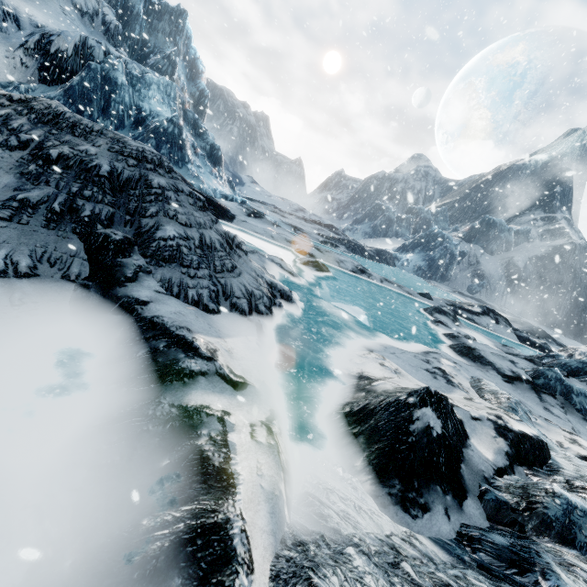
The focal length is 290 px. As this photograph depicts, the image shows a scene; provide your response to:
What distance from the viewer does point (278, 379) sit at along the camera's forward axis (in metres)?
2.98

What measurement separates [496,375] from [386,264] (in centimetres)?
2353

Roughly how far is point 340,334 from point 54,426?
3.81 m

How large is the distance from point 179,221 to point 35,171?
1.55 metres

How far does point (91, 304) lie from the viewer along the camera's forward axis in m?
2.63

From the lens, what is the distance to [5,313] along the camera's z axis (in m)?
2.20

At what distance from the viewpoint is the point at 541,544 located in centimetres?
174

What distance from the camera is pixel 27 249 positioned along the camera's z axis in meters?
2.68

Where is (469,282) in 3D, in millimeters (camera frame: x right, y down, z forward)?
(19917, -1196, 33281)

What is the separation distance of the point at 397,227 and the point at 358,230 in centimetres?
726

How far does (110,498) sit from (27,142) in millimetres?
4291

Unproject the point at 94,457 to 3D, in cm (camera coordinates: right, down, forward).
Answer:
(-106, 88, 157)

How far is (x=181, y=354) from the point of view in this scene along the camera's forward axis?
2.26 metres

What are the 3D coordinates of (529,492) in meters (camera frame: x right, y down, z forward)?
(1.65, 1.39, 2.05)

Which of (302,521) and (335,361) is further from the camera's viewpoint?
(335,361)

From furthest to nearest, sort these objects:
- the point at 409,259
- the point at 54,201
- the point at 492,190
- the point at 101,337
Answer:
the point at 492,190
the point at 409,259
the point at 54,201
the point at 101,337

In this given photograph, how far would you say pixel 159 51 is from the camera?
27719 mm

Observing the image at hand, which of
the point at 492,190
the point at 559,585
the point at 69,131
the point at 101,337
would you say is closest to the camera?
the point at 559,585

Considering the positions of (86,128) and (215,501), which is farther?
(86,128)

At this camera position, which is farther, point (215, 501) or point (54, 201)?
point (54, 201)

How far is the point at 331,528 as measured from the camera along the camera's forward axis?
5.23 feet

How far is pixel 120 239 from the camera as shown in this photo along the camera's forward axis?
3.19 metres

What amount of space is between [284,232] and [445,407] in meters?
11.7
